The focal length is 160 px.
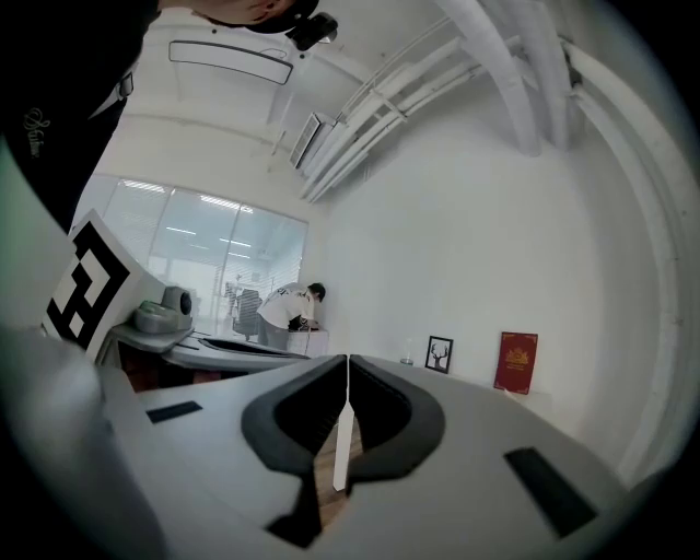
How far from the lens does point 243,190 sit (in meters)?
2.147

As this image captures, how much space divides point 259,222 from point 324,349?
82.23 inches

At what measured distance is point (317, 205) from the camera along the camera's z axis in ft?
9.199

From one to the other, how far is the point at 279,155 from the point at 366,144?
1844 millimetres

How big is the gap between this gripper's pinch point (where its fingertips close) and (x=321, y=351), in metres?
2.026

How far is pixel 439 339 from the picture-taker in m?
0.885

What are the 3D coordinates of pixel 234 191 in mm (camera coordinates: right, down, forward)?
(-1768, -1290, 2075)

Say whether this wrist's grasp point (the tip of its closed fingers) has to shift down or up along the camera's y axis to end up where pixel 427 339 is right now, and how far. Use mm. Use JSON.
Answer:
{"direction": "down", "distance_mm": 354}

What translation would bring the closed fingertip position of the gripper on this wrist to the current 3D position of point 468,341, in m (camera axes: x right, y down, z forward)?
(0.649, 0.304, 0.636)

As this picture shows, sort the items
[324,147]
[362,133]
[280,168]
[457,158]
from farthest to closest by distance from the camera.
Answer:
[280,168], [324,147], [362,133], [457,158]

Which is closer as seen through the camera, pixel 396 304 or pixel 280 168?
pixel 396 304

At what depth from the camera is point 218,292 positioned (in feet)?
6.391

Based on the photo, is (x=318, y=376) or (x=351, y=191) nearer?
(x=318, y=376)

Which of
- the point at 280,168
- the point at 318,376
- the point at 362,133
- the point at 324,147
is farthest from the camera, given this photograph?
the point at 280,168

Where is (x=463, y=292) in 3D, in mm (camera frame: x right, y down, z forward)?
(644, 96, 826)

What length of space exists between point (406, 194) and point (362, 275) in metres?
0.869

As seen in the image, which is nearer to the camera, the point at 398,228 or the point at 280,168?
the point at 398,228

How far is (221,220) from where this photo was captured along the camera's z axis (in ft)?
6.546

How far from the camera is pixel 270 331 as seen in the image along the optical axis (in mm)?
1490

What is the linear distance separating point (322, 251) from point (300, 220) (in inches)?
25.27

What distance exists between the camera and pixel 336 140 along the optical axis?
156.1cm

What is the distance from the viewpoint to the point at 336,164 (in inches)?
73.35

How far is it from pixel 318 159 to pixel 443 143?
1528mm

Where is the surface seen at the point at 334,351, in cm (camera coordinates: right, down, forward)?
(-18.1, 89.0, 182.5)

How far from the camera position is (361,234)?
1811mm

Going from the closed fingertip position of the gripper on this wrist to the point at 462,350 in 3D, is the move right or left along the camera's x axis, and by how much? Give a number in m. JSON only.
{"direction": "right", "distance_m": 0.626}

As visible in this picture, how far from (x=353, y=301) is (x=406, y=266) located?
27.64 inches
